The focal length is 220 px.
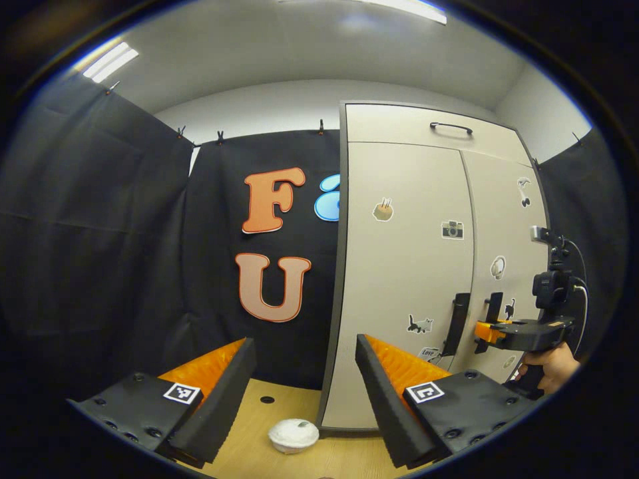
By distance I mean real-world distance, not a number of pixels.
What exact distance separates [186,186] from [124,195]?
367mm

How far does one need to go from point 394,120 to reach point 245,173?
0.73 meters

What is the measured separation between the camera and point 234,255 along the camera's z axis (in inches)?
34.24

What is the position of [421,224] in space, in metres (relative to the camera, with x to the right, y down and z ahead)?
(0.192, -0.032, 0.365)

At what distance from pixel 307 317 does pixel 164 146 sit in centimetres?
102.6

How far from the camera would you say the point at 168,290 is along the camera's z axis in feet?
2.21

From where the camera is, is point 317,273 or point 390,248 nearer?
point 390,248

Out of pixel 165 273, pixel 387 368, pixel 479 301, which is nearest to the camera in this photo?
pixel 387 368

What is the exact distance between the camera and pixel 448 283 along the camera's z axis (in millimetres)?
341

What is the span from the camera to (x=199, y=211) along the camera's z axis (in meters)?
0.84

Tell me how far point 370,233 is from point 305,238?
477 millimetres

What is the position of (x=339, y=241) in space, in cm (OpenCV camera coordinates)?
(3.8, 0.5, 39.3)

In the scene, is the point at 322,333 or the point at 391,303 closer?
the point at 391,303

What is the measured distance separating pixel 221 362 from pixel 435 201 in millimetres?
424

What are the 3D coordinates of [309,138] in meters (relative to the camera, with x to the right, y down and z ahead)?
(-0.041, -0.544, 0.908)

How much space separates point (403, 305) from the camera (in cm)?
35.6

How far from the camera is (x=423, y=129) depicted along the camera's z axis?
1.272 feet

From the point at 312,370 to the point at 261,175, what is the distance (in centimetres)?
103.3

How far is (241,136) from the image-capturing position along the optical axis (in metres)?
0.95

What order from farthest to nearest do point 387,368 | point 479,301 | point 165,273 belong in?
point 165,273 → point 479,301 → point 387,368

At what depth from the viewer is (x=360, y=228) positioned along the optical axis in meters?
0.39

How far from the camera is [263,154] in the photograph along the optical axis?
917mm

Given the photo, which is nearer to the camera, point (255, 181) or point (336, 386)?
point (336, 386)
